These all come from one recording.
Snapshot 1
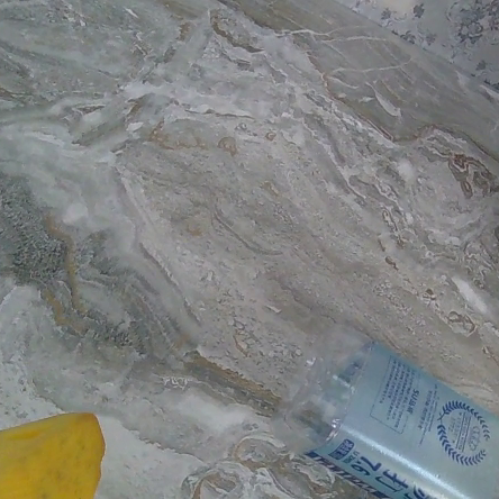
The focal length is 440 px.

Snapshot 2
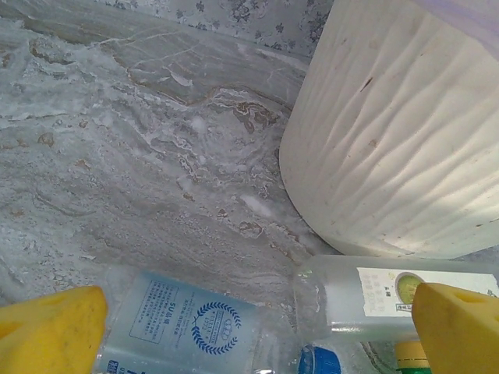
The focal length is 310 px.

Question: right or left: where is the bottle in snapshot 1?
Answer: right

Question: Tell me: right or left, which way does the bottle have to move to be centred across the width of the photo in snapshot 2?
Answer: left

